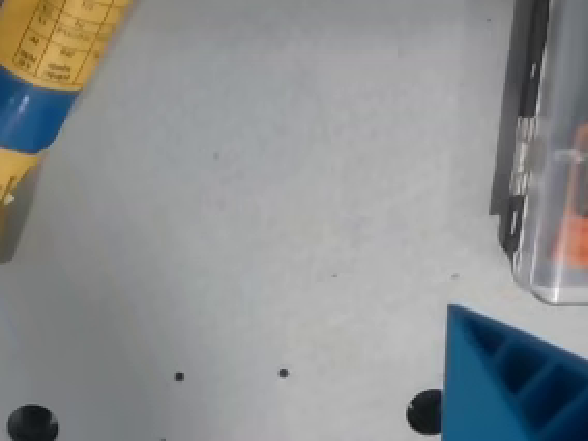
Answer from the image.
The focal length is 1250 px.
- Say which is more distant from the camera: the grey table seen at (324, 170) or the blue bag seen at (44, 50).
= grey table
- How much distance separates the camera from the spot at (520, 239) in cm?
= 41.0
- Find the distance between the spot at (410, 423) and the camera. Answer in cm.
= 44.7
